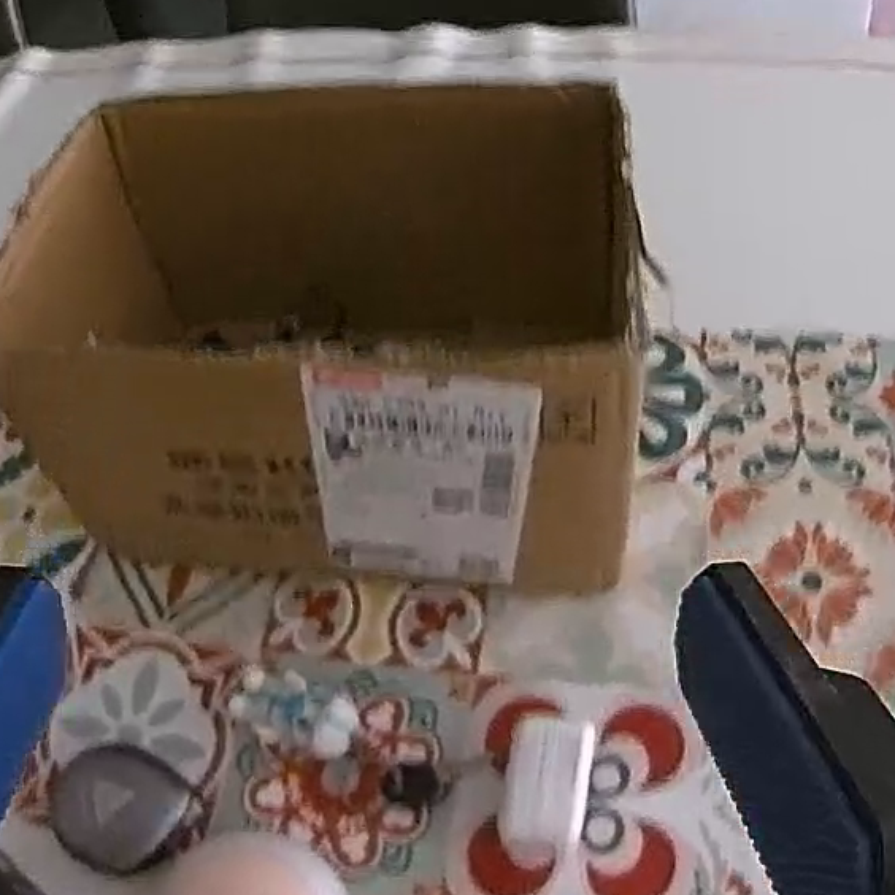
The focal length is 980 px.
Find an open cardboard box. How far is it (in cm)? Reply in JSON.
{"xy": [341, 373], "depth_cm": 29.7}
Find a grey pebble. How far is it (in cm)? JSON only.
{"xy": [127, 806], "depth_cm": 32.6}
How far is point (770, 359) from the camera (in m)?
0.457
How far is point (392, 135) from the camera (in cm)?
40.2
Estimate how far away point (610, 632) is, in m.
0.376
